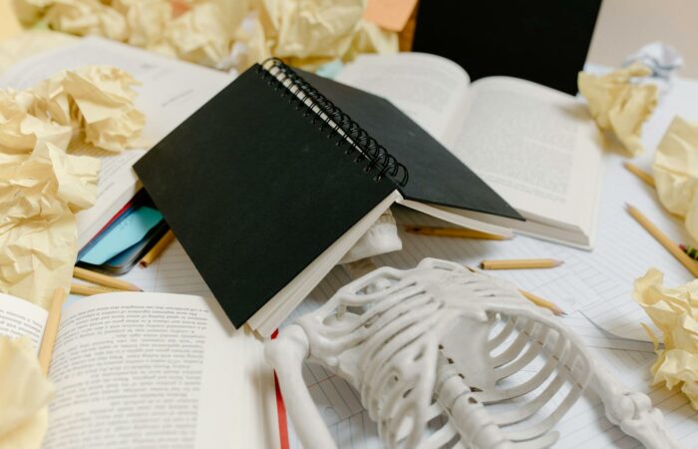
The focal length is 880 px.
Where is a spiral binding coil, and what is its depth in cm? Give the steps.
Location: (333, 120)
Edges: (263, 62), (405, 184)
Size in pixels = sqrt((405 - 263)^2 + (184 - 62)^2) = 187 px
True size: about 14.5 cm
Distance = focal length * true size / size in pixels = 880 * 14.5 / 187 = 68.2 cm
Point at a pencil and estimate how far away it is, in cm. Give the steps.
Location: (454, 232)
Edges: (405, 227), (511, 237)
Size in pixels = sqrt((511 - 405)^2 + (237 - 227)^2) = 106 px
True size: about 9.0 cm
Distance = focal length * true size / size in pixels = 880 * 9.0 / 106 = 74.7 cm
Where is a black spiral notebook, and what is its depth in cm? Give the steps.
Location: (295, 185)
Edges: (158, 206), (466, 167)
Size in pixels = sqrt((466 - 158)^2 + (206 - 167)^2) = 310 px
True size: about 23.7 cm
Distance = focal length * true size / size in pixels = 880 * 23.7 / 310 = 67.3 cm
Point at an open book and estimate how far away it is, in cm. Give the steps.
Location: (501, 139)
Edges: (365, 55), (596, 203)
Size in pixels = sqrt((596 - 365)^2 + (203 - 55)^2) = 274 px
True size: about 26.6 cm
Distance = focal length * true size / size in pixels = 880 * 26.6 / 274 = 85.4 cm
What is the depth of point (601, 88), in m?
0.87
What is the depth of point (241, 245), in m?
0.65
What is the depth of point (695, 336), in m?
0.62
